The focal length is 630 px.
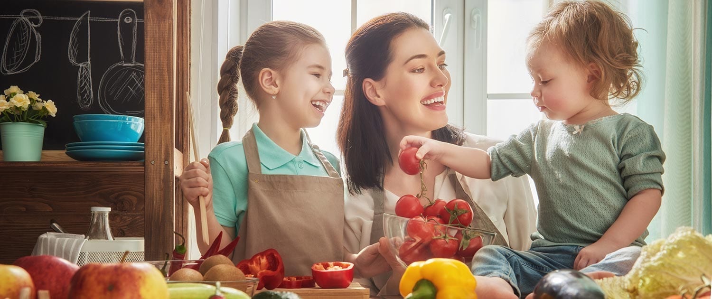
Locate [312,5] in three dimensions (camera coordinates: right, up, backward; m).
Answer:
(-0.17, 0.56, -2.46)

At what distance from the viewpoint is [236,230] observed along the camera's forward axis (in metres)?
1.74

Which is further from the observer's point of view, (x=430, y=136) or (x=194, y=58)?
(x=194, y=58)

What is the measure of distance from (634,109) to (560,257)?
1.07 m

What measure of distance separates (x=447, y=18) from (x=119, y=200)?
137 cm

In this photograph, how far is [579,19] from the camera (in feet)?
4.94

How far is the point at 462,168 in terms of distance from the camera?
5.31 feet

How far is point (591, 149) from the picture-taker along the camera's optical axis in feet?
4.82

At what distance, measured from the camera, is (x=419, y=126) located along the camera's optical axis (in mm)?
1804

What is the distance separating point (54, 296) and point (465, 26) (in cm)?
198

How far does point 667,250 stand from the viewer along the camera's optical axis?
0.81m

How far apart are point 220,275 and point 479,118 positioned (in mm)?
1638

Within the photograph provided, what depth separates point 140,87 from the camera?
210cm

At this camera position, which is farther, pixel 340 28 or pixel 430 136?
pixel 340 28

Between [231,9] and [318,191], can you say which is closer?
[318,191]

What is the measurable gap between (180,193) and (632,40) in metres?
1.40

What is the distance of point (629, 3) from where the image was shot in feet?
7.50

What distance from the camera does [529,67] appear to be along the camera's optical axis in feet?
5.11

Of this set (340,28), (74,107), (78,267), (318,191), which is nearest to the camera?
(78,267)

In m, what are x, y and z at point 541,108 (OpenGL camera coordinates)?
(0.45, 0.10, -1.54)

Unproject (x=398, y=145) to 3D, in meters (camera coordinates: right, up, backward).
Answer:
(0.13, 0.01, -1.88)

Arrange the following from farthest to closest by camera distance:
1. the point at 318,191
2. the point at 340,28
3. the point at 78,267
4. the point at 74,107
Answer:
the point at 340,28 → the point at 74,107 → the point at 318,191 → the point at 78,267

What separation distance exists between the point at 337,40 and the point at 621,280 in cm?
173
